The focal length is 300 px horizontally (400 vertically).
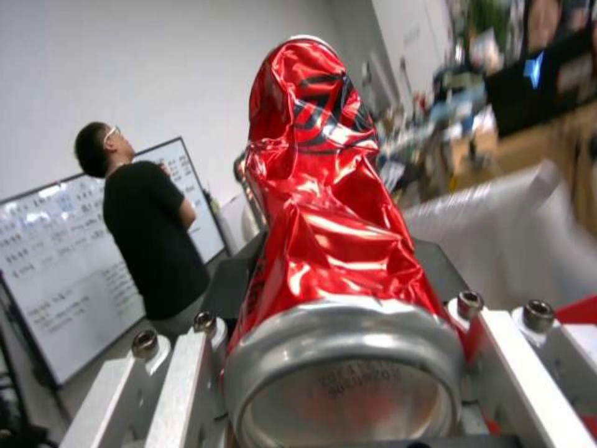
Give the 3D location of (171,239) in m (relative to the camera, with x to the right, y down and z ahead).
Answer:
(-0.609, 0.040, 1.476)

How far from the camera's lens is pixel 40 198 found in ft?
6.280

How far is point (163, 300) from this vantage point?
1470 mm

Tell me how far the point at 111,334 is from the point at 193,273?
0.987 meters

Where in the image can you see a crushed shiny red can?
[330, 236]

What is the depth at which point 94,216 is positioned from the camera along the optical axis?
2.101 m

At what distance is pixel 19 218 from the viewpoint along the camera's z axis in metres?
1.827

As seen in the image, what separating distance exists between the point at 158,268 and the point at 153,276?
40mm

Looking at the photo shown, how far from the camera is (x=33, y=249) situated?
1.844 m

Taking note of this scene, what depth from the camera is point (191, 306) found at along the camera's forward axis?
1.509m

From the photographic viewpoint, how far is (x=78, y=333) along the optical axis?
1.931 metres

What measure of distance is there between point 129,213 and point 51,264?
3.055ft

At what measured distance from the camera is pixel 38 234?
6.153 feet

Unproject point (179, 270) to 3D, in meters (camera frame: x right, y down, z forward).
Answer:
(-0.575, 0.152, 1.482)

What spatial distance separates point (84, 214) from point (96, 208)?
0.259 ft
